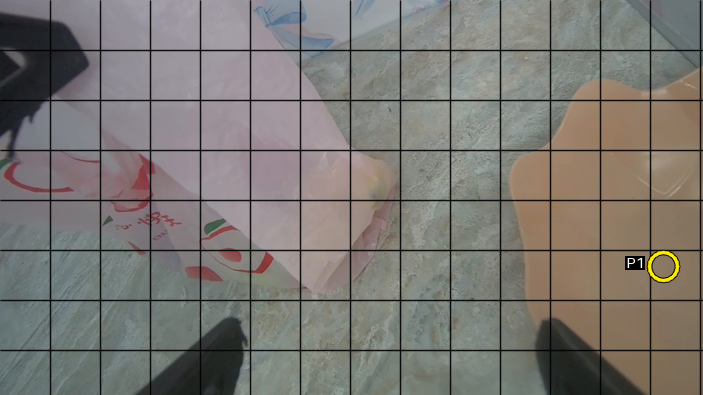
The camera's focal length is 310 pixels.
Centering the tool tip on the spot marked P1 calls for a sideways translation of 8.3 inches right.
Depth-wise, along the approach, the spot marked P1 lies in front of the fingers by 4.3 inches.
